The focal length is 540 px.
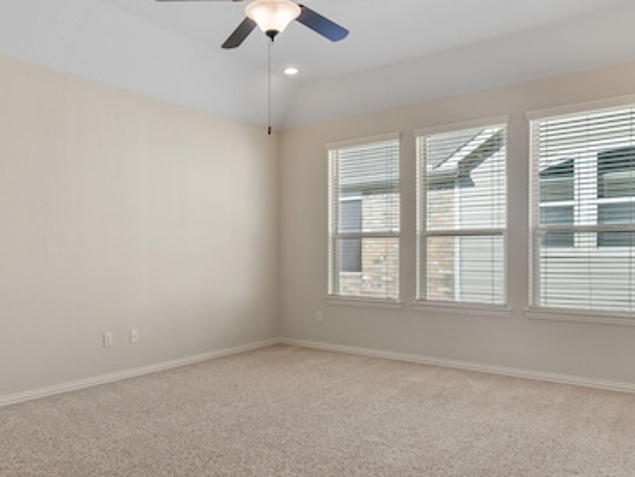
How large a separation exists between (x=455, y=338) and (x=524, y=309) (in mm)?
721

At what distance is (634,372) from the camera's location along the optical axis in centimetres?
473

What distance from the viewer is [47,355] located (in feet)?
13.7

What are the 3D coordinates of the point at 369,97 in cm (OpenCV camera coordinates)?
(55, -156, 607)

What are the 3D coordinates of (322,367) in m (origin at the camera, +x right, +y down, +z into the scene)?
(0.03, 1.29, 5.40)

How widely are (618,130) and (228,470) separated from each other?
4208 mm

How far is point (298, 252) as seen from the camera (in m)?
6.64

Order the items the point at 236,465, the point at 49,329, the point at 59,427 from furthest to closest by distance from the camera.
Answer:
the point at 49,329
the point at 59,427
the point at 236,465

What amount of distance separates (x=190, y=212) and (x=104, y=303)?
1363 mm

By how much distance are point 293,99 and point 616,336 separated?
4.13 m

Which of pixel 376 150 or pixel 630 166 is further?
pixel 376 150

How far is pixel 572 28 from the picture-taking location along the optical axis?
4.81 metres

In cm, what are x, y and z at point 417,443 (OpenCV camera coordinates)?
(59, 124, 333)

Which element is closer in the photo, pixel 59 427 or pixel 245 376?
pixel 59 427

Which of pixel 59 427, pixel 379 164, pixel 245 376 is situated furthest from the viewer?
pixel 379 164

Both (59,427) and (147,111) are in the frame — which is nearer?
(59,427)

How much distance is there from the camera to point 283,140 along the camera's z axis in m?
6.80

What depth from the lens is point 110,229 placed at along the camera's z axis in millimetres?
4701

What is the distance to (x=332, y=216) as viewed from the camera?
6471 mm

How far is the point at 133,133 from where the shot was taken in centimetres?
491

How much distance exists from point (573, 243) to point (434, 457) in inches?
109

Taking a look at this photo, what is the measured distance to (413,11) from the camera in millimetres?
4487

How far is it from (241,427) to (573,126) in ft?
12.7
